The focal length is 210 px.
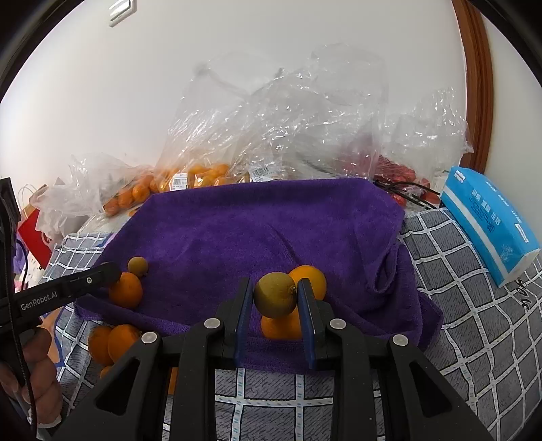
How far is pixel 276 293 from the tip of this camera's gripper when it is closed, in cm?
2.2

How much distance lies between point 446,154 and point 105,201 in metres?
0.655

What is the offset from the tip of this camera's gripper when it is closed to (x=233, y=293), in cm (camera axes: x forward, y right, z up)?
(5.1, -3.8, -1.9)

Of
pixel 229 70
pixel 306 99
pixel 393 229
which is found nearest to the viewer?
pixel 393 229

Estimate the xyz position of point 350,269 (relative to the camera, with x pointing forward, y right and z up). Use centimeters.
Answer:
(18.1, 6.9, -3.5)

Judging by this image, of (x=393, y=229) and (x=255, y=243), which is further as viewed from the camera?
(x=255, y=243)

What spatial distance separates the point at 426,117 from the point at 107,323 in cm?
54.4

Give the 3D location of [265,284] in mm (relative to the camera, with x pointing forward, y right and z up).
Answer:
(111, -5, -29)

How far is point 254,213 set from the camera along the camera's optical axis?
273mm

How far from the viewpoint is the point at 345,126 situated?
219 millimetres

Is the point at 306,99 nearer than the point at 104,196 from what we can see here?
Yes

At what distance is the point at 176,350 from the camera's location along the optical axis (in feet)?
0.210

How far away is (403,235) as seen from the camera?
20.5cm

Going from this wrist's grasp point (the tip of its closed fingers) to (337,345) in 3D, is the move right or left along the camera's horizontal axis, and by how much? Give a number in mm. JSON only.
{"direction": "right", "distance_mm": 23}

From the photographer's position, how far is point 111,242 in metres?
0.214

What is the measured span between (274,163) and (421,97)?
14.00 inches

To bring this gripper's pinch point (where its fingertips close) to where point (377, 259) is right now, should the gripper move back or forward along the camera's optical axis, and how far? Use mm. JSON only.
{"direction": "forward", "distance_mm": 30}

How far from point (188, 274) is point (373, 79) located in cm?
28.3

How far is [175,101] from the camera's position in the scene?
1.114 feet

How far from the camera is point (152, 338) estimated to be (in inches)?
2.49

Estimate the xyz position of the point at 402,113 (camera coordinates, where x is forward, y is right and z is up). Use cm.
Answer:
(31.4, 25.8, 23.6)

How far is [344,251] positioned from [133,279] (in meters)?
0.214

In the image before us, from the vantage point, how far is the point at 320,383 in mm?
111

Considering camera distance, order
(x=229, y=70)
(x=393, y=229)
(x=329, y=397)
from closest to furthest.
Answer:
1. (x=329, y=397)
2. (x=393, y=229)
3. (x=229, y=70)

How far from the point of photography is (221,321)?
7.8cm

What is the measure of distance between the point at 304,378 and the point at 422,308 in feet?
0.345

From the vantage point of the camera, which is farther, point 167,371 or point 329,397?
point 329,397
